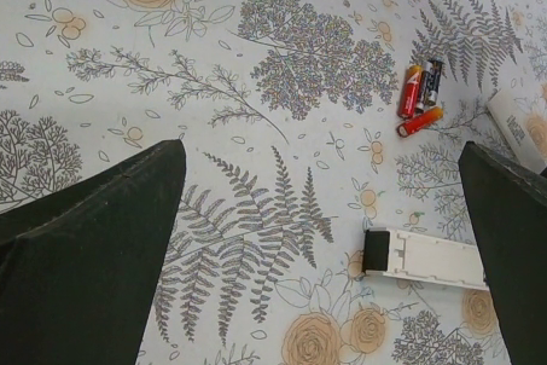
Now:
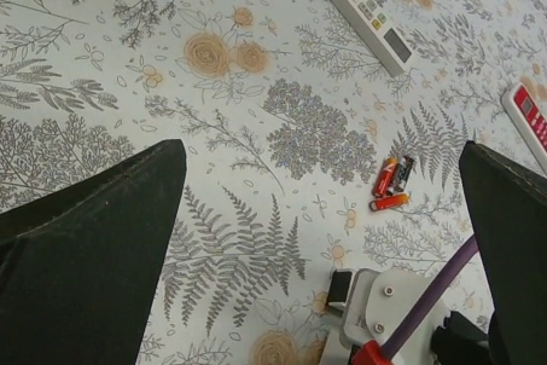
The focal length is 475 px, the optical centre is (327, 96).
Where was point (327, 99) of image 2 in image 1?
[322, 6]
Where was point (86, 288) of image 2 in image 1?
on the gripper
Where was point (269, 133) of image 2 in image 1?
[253, 67]
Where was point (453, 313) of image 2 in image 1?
hidden
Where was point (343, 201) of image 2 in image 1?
[364, 133]
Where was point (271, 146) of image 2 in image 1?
[258, 85]
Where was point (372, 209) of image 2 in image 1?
[401, 135]
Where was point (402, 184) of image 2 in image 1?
[433, 95]
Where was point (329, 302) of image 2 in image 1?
[365, 266]
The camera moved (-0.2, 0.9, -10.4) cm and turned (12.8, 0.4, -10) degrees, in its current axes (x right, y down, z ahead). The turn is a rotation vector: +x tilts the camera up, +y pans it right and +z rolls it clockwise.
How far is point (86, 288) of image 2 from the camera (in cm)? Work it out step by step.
Match in image 1: it moves with the camera, so can't triangulate
Depth by eye ≈ 9.0 cm
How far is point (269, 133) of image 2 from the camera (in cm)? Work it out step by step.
Match in image 1: (253, 67)
Lens distortion: small
Without the rotation = (253, 67) rotated by (-12.8, -0.4, 10) degrees = (246, 160)
Disparity in y = 160 - 133 = 27 px
Pixels from centre = 160 - 96 = 64 px
Depth = (focal length · move down - pixels from centre · move ahead) / disparity = (475 · 0.9 - 64 · (-10.4)) / 27 = (427.5 - (-665.6)) / 27 = 1093.1 / 27 = 40.5 cm
